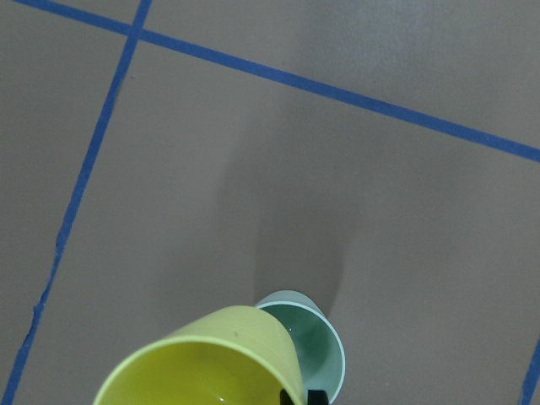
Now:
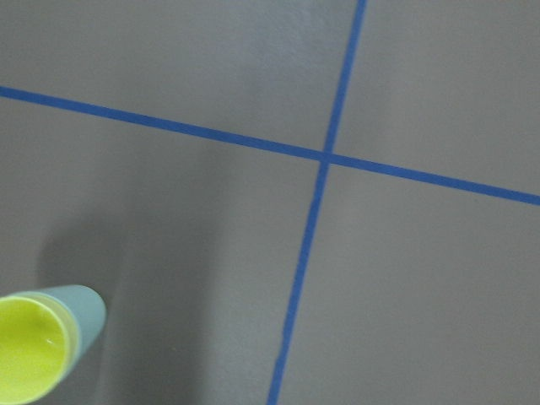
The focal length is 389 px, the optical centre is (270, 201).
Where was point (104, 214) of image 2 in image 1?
[321, 212]
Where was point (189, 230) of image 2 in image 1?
[419, 244]
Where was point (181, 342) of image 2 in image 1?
[394, 376]
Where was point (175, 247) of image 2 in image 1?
[400, 262]
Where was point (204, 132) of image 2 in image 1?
[452, 127]
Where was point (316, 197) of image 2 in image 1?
out of view
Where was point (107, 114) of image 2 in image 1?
[338, 95]
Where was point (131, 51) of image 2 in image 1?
[374, 23]
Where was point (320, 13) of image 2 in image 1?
out of view
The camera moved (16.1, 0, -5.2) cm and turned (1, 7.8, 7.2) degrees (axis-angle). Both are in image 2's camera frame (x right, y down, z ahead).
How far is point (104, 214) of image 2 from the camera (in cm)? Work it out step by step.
Match in image 1: (321, 212)
Lens distortion: small
With the camera's turn undone = (321, 212) rotated by (-1, -7.8, -7.2) degrees = (269, 216)
Shift in x = 269 − 104 = 165 px
Pixels from centre = 269 − 270 = -1 px
Depth = (focal length × move right − pixels from centre × move ahead) / shift = (389 × 16.1 − (-1) × (-5.2)) / 165 = (6262.9 − 5.2) / 165 = 6257.7 / 165 = 37.9 cm
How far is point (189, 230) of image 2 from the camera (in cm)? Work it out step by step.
Match in image 1: (419, 244)
Lens distortion: small
With the camera's turn undone = (419, 244) rotated by (-1, -7.8, -7.2) degrees = (366, 234)
Shift in x = 366 − 189 = 177 px
Pixels from centre = 366 − 270 = 96 px
Depth = (focal length × move right − pixels from centre × move ahead) / shift = (389 × 16.1 − 96 × (-5.2)) / 177 = (6262.9 − (-499.2)) / 177 = 6762.1 / 177 = 38.2 cm
